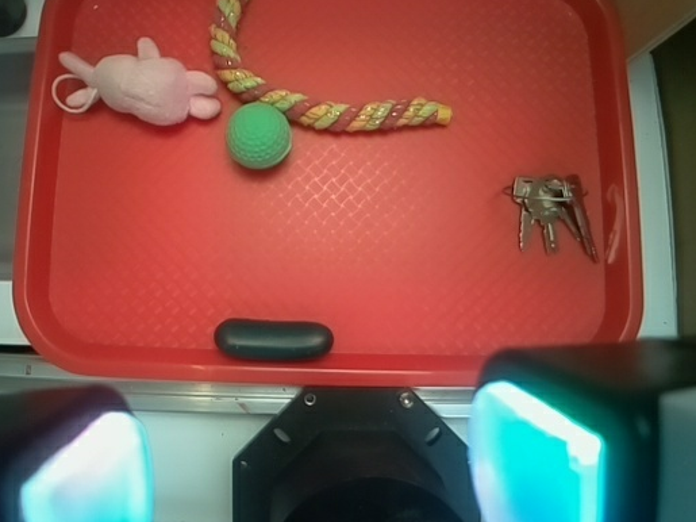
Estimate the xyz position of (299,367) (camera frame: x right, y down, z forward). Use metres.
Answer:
(-0.030, 0.066, 0.276)

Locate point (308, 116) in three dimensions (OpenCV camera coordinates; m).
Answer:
(-0.025, -0.094, 0.290)

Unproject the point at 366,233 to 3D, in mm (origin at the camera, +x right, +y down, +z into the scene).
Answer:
(13, -18, 299)

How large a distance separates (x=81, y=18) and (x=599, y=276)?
407 mm

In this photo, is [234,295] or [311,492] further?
[234,295]

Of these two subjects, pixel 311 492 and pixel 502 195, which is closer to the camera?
pixel 311 492

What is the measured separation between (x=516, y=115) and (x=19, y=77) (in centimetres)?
35.4

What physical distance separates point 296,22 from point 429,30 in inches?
3.70

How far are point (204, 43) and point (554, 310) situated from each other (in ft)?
0.99

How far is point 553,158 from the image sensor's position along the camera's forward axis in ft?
1.03

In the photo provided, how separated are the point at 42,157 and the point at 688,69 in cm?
44.2

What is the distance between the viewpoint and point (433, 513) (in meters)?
0.19

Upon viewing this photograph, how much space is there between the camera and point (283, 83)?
0.990 feet

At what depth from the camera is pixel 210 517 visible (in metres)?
0.28

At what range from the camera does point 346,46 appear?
308 mm

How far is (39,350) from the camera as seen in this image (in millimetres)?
262

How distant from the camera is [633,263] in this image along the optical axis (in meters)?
0.30

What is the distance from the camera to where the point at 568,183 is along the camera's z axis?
304mm

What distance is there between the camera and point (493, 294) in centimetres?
30.3

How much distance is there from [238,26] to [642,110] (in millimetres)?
298
